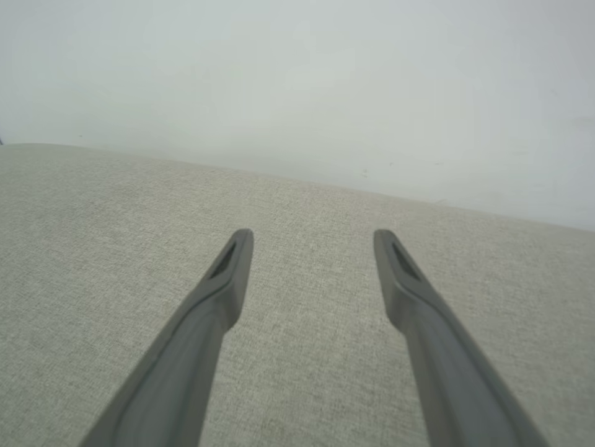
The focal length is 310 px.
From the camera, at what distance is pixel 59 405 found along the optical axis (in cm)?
16.2

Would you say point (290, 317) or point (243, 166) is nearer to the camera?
point (290, 317)

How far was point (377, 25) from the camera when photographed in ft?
1.22

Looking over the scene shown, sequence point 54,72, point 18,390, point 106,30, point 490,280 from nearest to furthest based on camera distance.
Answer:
point 18,390 → point 490,280 → point 106,30 → point 54,72

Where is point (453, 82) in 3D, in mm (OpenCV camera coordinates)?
(204, -184, 380)

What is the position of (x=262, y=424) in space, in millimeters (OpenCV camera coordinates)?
(-18, 102, 153)

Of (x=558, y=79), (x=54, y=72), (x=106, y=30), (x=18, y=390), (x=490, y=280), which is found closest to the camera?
(x=18, y=390)

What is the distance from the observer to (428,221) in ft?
0.96

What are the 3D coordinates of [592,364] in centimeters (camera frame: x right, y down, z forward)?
(18.1, 8.7, 17.0)

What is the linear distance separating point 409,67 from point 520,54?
129mm

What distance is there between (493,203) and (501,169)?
0.06m

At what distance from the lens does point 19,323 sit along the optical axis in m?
0.20

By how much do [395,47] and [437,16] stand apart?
57mm

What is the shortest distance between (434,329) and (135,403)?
0.209 ft

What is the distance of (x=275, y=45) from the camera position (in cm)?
42.8

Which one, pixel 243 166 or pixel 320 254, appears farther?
pixel 243 166

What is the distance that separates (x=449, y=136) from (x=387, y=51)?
145mm

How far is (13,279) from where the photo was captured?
0.23 metres

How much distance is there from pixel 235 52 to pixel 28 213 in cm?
34.0

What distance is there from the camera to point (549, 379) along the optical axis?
16.5 centimetres

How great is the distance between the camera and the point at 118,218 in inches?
11.57

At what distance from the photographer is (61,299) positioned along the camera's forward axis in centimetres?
21.6
